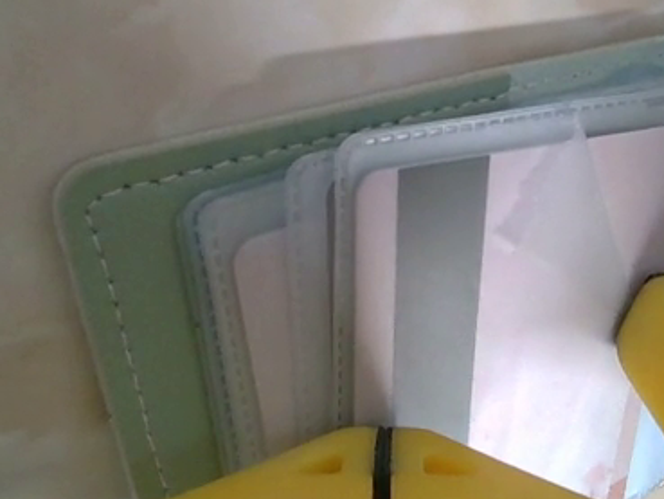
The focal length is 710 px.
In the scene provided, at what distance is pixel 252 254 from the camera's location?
0.082 meters

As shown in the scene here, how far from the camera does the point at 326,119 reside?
0.083 m

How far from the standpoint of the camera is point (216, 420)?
9.1 centimetres

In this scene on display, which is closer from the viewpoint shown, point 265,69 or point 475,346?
point 265,69

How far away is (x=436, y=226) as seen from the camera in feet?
0.289

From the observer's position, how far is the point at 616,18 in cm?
10.0

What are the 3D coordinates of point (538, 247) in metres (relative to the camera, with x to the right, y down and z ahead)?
(0.029, 0.000, 0.097)

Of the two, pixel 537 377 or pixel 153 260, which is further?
pixel 537 377

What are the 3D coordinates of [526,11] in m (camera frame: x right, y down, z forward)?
(0.026, -0.032, 0.092)

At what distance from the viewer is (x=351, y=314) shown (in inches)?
3.56

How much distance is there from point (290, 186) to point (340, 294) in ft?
0.052

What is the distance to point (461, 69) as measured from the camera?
9.1 centimetres

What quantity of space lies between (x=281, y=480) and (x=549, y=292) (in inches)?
1.89

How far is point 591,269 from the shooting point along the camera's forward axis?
0.341ft

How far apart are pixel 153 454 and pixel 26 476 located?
14mm

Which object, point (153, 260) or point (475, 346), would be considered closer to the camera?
point (153, 260)

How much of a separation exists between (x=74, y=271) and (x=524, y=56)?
0.209 ft

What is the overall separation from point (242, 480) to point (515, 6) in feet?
0.220

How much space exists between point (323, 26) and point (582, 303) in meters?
0.058

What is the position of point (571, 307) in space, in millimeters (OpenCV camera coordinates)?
(36, 9, 105)

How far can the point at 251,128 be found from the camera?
0.261ft
